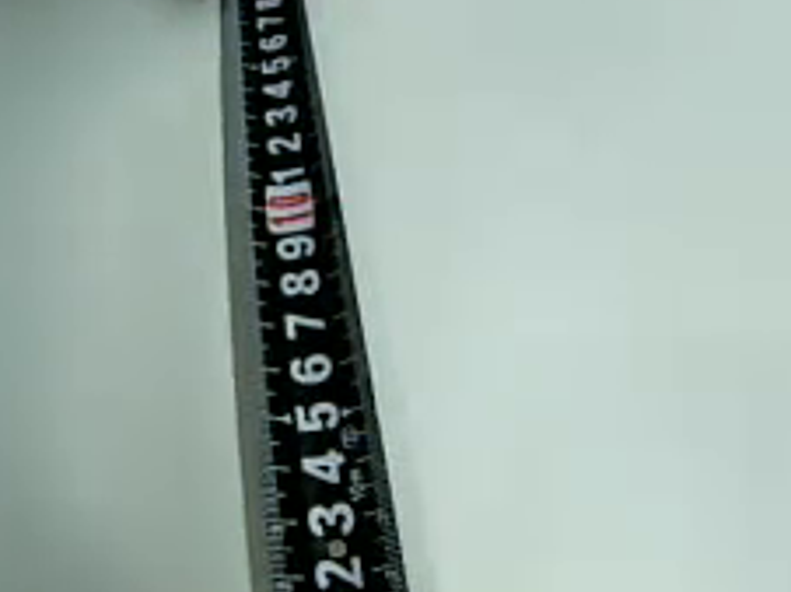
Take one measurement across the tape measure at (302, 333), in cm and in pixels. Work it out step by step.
True span ≈ 2.5 cm
Opposite edges: (241, 344), (358, 323)
Apparent span = sqrt((358 - 241)^2 + (344 - 323)^2) = 119 px
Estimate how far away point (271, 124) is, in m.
0.183
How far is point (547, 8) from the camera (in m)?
0.211
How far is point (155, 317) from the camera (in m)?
0.161
